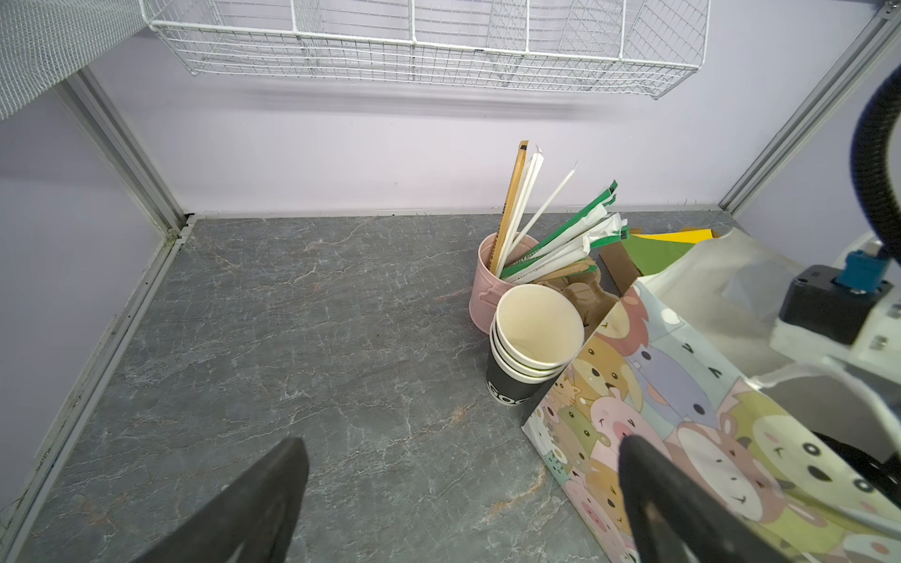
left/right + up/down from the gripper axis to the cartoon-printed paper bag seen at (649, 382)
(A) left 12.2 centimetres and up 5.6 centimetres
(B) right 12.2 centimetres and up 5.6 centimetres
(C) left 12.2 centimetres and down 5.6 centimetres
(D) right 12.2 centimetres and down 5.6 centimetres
D
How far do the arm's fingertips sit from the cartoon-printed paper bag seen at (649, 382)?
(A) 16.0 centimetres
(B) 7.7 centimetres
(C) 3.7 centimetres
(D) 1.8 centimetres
A
